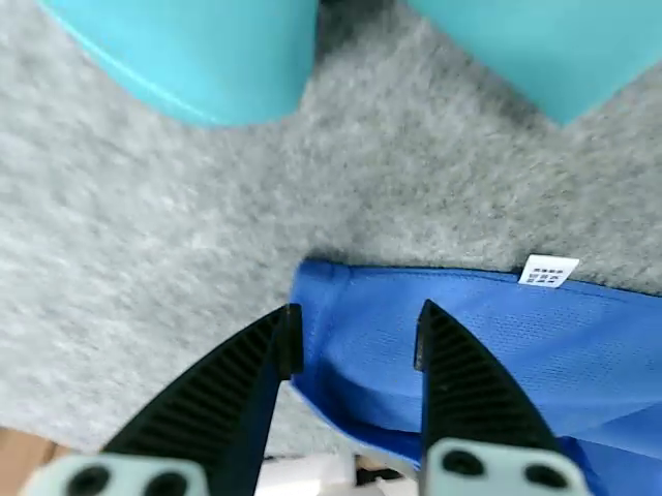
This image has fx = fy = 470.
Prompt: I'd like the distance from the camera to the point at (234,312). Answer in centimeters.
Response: 16.6cm

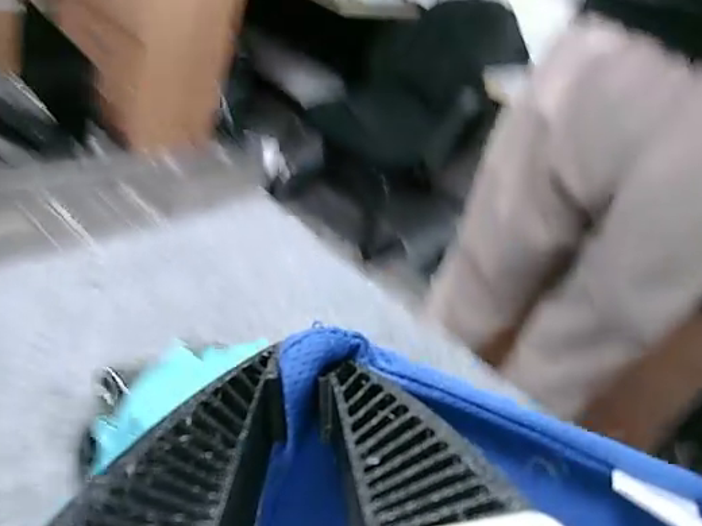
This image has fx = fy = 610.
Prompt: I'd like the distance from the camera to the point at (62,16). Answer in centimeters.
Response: 202.3cm

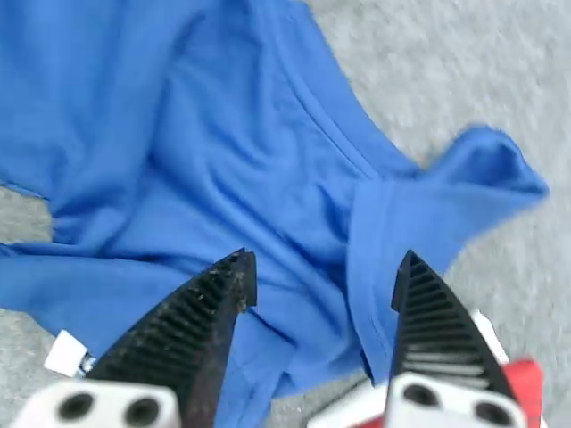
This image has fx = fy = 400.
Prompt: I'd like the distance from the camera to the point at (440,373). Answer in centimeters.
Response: 8.3cm

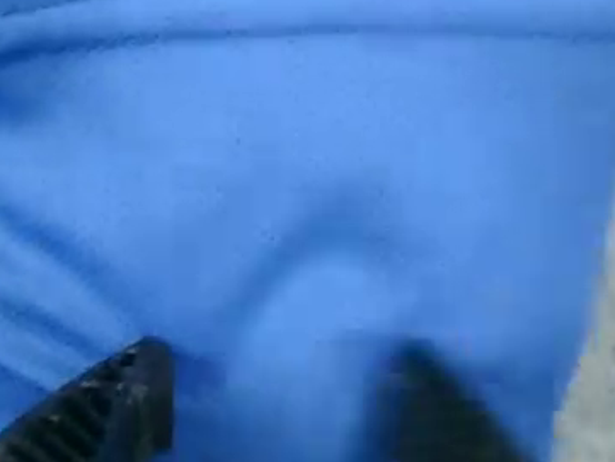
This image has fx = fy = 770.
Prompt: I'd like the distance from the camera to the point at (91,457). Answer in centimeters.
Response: 10.0cm

